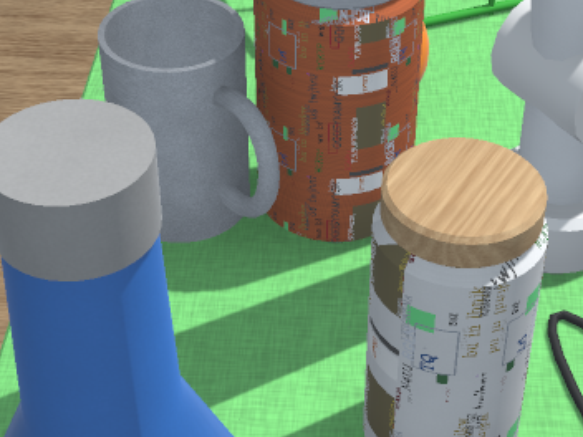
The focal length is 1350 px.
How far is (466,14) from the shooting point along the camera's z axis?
81.3 cm

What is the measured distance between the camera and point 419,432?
526 mm

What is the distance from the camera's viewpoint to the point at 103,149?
23.5cm

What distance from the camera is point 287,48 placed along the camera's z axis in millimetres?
593

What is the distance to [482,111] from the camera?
0.75 m

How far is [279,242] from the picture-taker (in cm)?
66.6
